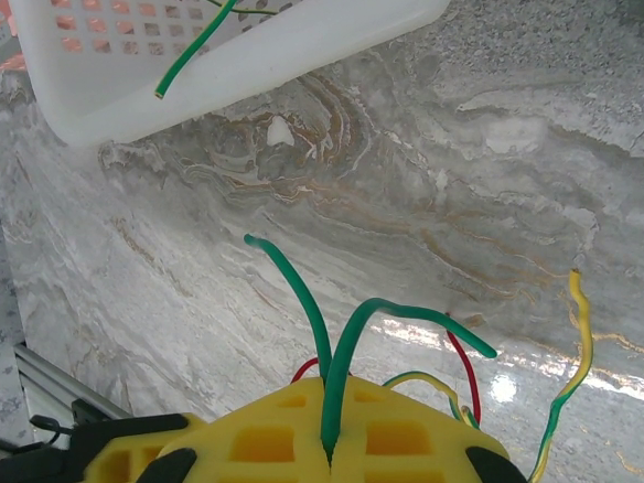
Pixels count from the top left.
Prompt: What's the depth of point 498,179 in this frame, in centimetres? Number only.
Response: 18.8

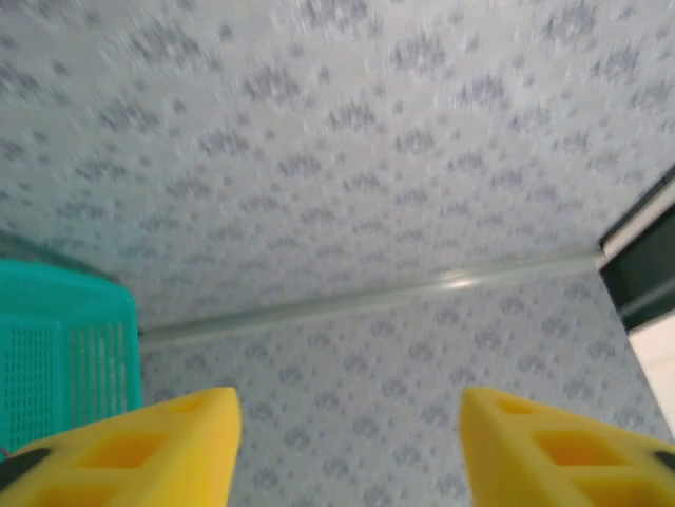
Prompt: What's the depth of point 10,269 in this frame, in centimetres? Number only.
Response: 43.1

